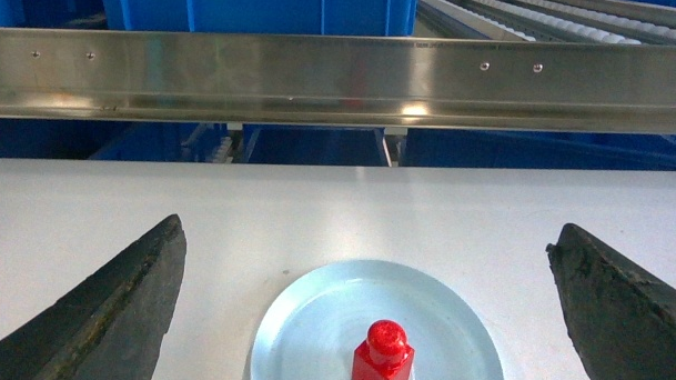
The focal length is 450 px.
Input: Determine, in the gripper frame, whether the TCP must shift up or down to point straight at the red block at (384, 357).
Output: down
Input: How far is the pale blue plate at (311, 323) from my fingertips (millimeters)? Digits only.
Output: 300
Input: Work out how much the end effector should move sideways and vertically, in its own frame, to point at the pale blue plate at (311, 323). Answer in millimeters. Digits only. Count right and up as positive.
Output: (-27, -251)
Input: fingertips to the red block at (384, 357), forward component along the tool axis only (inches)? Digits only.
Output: 4.0
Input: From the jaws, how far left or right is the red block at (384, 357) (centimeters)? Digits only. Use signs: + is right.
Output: 2.6
